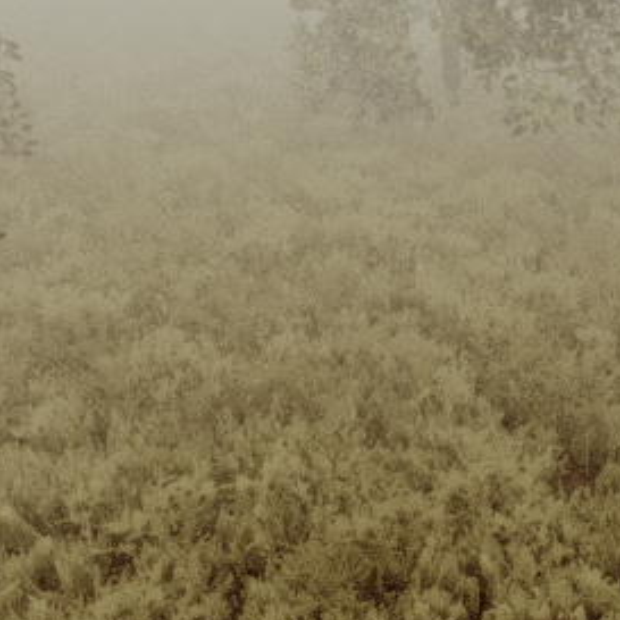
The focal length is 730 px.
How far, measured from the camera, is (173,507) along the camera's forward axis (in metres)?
4.58

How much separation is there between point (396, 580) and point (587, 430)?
1802 millimetres

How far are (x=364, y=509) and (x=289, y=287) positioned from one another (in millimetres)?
3007

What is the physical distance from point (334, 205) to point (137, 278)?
300 cm

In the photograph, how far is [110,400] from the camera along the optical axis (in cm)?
552

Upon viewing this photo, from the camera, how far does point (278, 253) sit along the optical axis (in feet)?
26.2

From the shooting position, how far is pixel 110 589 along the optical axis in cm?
367

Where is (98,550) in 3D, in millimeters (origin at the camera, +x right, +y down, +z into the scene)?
(-1114, 1344, 4267)

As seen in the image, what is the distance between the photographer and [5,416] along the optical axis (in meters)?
5.59

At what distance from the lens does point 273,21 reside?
79.9 ft

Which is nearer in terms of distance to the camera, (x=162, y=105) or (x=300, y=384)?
(x=300, y=384)

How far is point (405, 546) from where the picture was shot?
4.08 m

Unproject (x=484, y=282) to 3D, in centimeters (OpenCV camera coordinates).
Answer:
(186, -28, 747)

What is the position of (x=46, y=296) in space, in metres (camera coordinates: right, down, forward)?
(-2.09, -0.08, 6.70)

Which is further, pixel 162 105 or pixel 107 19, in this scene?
pixel 107 19

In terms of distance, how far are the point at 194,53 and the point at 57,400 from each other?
566 inches

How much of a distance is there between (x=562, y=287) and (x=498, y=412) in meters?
1.51

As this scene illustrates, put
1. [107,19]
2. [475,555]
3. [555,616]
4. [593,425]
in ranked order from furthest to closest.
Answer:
[107,19] > [593,425] > [475,555] > [555,616]

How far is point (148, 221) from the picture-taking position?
325 inches

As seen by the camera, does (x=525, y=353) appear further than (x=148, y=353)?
No

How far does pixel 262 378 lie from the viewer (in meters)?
5.32

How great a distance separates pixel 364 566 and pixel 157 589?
115 centimetres

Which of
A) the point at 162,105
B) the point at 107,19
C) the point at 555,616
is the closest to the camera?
the point at 555,616
